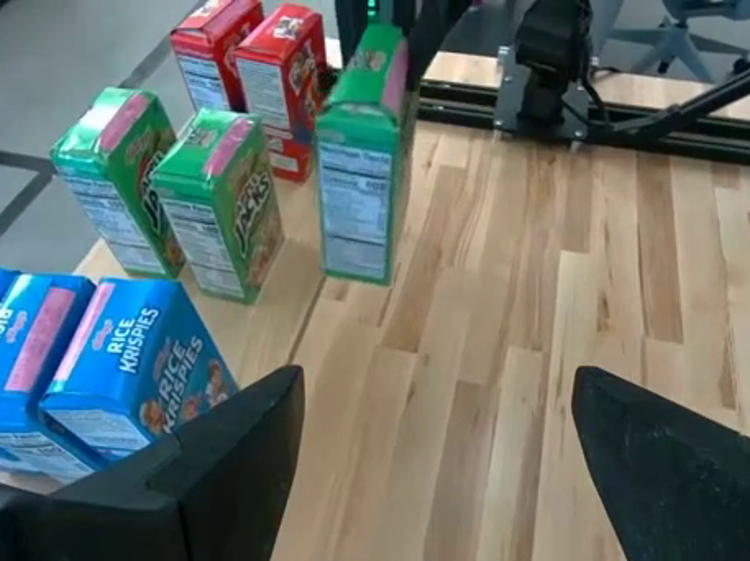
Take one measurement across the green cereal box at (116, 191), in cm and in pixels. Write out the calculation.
Actual size ≈ 12.8 cm
Opposite edges: (108, 89), (122, 265)
Apparent size = √((122 − 108)² + (265 − 89)²) = 177 px
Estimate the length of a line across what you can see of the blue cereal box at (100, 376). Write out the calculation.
Actual size ≈ 8.5 cm
Opposite edges: (42, 409), (201, 319)
Apparent size = √((201 − 42)² + (409 − 319)²) = 183 px
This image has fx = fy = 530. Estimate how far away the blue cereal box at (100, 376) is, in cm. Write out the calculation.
Depth = focal length × actual size ÷ apparent size = 530 × 8.5 ÷ 183 = 24.6 cm
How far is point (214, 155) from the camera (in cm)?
31.9
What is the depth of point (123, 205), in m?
0.351
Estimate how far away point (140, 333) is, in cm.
24.4
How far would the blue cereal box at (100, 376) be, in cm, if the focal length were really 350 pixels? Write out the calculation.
Depth = focal length × actual size ÷ apparent size = 350 × 8.5 ÷ 183 = 16.3 cm
